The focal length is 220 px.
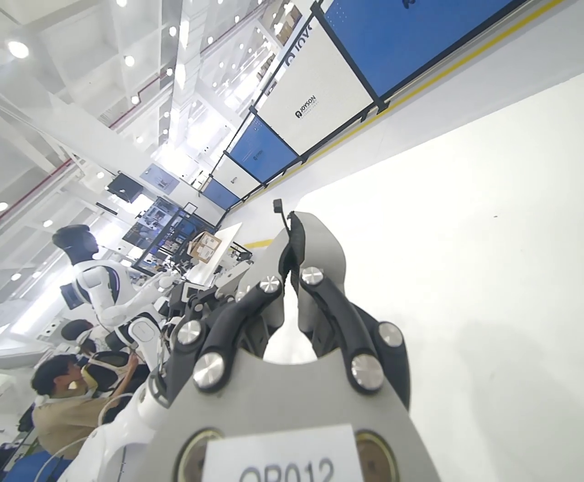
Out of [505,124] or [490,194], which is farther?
[505,124]

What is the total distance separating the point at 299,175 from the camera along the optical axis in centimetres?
278.4

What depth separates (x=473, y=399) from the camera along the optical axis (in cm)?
18.3

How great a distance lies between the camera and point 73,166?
15.796 feet

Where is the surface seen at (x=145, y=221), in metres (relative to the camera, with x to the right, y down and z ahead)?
(-3.288, -0.205, 4.488)

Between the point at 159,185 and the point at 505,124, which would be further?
the point at 159,185

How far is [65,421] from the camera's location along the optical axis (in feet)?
4.620

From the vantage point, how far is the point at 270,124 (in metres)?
2.757

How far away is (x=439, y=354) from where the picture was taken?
0.220 m

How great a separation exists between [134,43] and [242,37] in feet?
8.929

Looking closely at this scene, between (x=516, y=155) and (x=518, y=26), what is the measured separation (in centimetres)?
189.3

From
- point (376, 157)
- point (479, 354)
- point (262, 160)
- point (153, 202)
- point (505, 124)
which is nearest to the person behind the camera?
point (479, 354)

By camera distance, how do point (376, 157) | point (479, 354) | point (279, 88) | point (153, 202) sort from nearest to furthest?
1. point (479, 354)
2. point (376, 157)
3. point (279, 88)
4. point (153, 202)

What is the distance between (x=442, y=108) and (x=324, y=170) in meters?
1.117

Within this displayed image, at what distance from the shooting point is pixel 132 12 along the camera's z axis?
3959 millimetres

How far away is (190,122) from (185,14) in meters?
2.306

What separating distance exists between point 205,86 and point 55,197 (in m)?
4.720

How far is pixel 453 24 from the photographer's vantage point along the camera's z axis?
1.464 meters

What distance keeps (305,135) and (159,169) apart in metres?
3.827

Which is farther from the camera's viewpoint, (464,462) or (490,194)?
(490,194)

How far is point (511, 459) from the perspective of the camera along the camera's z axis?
0.150 meters

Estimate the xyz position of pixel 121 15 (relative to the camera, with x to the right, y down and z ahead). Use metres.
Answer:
(-3.346, -4.120, 3.843)

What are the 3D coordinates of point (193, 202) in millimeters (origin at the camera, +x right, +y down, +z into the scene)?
(-2474, -687, 5026)
